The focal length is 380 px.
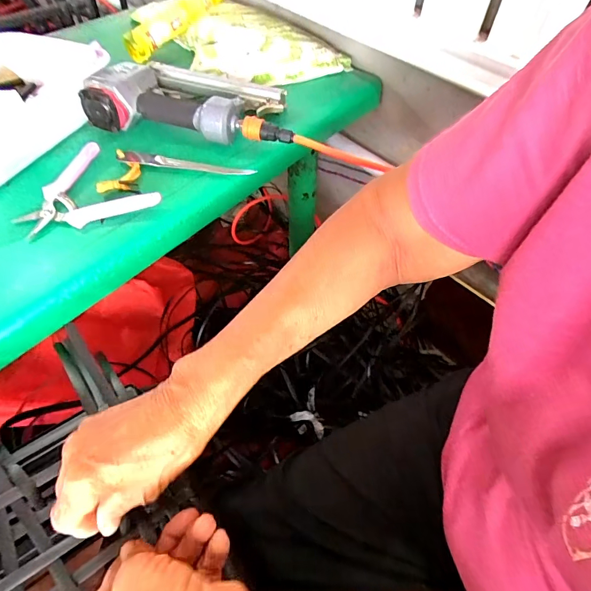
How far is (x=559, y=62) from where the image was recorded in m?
0.18

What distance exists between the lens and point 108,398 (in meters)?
0.33

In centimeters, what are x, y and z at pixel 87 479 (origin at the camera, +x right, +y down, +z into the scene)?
(-12.1, 10.7, 22.0)

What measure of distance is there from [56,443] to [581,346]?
1.246 ft

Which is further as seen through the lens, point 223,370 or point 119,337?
point 119,337

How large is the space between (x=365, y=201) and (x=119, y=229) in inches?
10.60

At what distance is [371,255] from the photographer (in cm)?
29.5

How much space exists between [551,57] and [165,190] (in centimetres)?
38.6

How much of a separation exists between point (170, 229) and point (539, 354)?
1.204 ft

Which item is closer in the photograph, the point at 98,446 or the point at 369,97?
the point at 98,446

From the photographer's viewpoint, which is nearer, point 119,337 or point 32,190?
point 32,190

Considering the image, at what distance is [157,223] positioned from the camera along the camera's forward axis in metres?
0.42

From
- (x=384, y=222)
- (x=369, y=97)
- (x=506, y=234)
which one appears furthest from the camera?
(x=369, y=97)

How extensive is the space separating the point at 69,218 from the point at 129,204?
0.210 ft

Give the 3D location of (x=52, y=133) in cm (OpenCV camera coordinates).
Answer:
(-32.5, -21.7, 50.8)

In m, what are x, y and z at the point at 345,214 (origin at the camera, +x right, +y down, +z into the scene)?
(0.041, -0.065, 0.308)

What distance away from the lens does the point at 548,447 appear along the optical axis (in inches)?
9.28

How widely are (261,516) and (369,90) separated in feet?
2.03

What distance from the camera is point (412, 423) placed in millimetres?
427

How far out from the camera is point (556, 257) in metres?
0.19

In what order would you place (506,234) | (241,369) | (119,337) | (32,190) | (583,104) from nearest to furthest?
(583,104) → (506,234) → (241,369) → (32,190) → (119,337)

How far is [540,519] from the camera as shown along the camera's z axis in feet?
0.80

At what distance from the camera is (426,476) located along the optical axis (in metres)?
0.40
